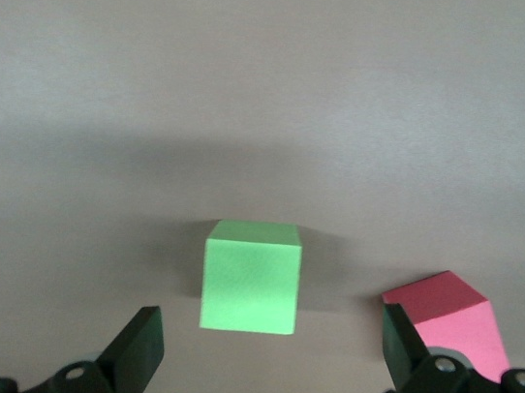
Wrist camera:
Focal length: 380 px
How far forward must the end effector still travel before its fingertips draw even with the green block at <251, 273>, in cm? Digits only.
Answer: 7.7
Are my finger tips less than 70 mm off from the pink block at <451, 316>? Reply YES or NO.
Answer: NO
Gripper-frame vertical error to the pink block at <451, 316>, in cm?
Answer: down 4.4
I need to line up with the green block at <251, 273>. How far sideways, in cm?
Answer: left 1.8
